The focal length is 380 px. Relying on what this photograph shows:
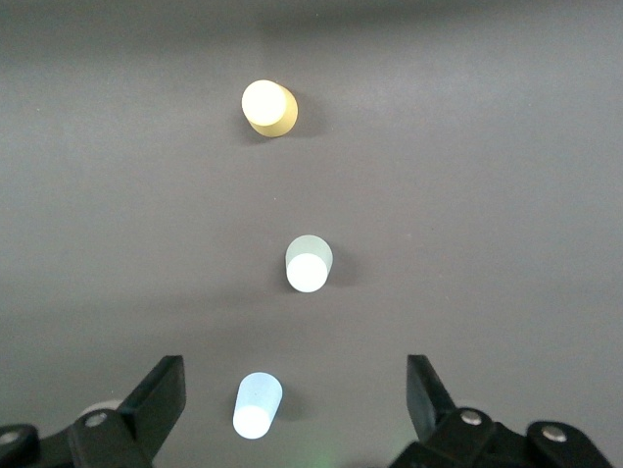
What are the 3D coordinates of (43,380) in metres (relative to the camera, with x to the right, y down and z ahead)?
(-0.471, 0.256, 0.661)

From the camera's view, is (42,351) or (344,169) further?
(42,351)

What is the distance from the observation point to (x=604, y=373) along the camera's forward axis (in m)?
0.63

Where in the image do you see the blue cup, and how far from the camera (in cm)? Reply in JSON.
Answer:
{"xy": [258, 404], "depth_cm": 57.7}

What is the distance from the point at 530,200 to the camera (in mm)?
582

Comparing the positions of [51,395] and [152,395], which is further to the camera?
[51,395]

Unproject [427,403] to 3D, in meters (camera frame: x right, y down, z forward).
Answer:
(0.036, 0.053, 0.118)

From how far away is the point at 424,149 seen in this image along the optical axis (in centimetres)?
57.2

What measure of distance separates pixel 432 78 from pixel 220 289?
0.46 meters

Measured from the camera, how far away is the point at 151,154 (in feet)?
1.92

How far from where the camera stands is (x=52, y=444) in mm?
104

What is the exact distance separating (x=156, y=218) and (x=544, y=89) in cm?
62.0

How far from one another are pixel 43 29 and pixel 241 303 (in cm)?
50.4

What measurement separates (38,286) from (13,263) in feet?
0.18

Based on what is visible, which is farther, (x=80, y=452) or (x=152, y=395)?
(x=152, y=395)

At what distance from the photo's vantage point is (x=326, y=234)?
23.64 inches

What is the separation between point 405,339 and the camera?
2.065ft

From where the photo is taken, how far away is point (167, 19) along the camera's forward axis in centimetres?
54.7
